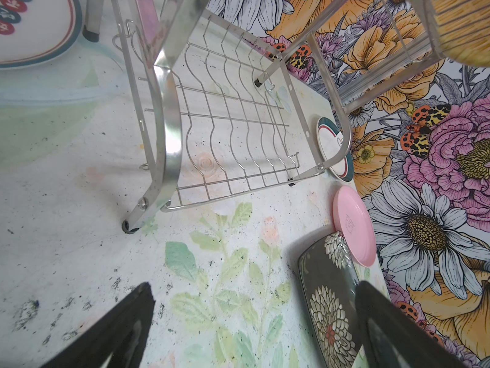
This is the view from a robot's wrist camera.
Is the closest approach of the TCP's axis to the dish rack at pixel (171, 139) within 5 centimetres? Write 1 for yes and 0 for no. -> 0
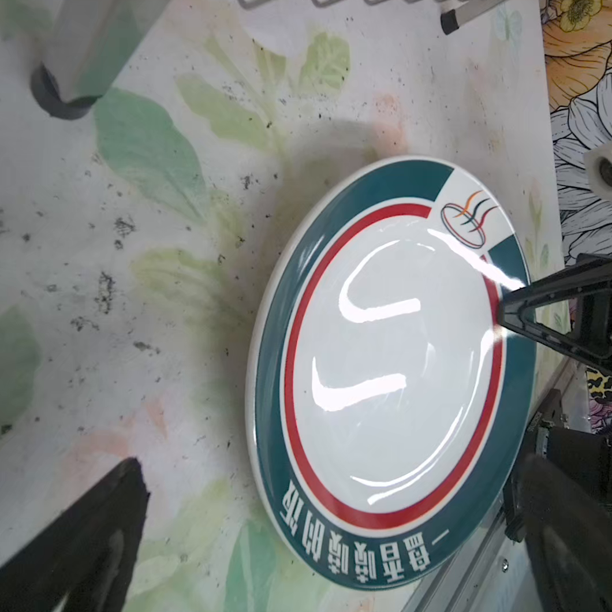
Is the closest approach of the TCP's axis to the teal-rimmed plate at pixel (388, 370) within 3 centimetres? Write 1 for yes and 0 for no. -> 0
